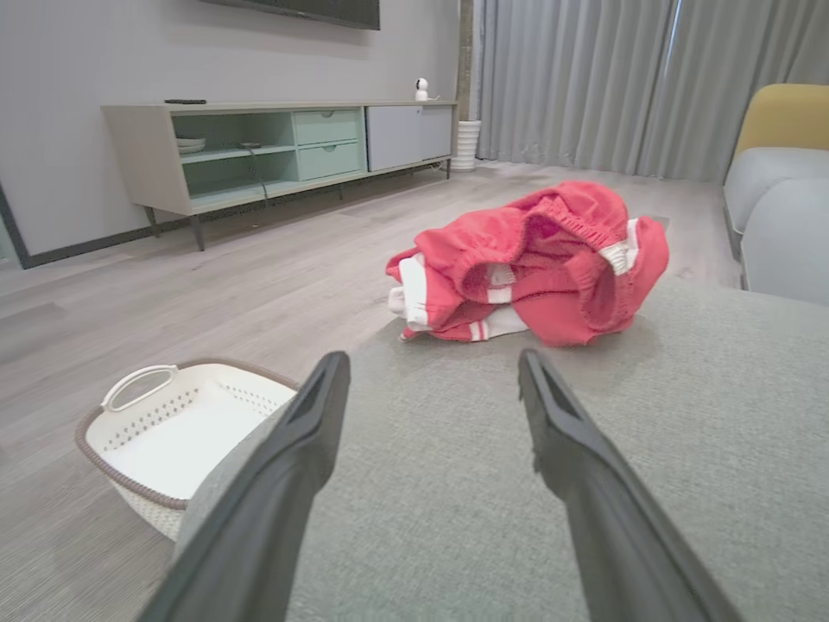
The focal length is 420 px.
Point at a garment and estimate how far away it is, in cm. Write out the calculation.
Location: (535, 260)
Opposite edges: (403, 318), (665, 234)
Span in the image = sqrt((665 - 403)**2 + (318 - 234)**2) = 275 px
Physical span ~ 21.4 cm
Depth = focal length * physical span / span in the image = 420 * 21.4 / 275 = 32.7 cm
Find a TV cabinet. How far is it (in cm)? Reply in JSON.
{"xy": [267, 146], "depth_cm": 178.2}
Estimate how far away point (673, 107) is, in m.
3.071
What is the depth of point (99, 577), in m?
0.524
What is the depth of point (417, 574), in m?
0.189
